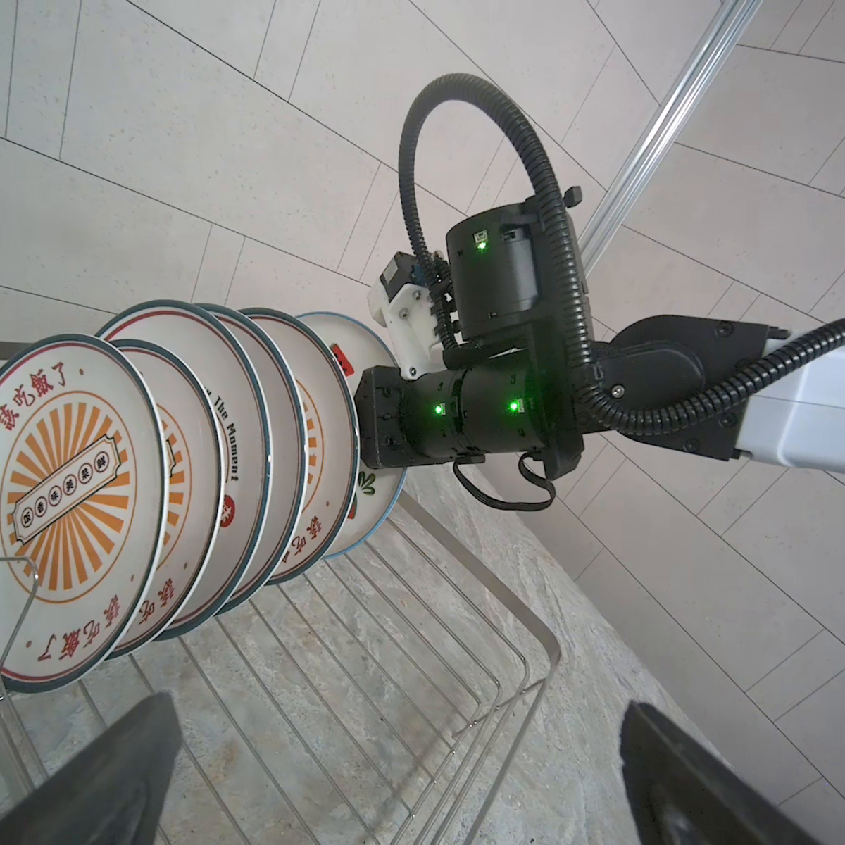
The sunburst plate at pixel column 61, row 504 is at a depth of 10.7 inches.
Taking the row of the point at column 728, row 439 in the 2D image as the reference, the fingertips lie below it.
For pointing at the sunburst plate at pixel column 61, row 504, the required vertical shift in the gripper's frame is down.
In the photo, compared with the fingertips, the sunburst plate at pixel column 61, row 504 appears higher.
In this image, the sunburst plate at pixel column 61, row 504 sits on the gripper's left.
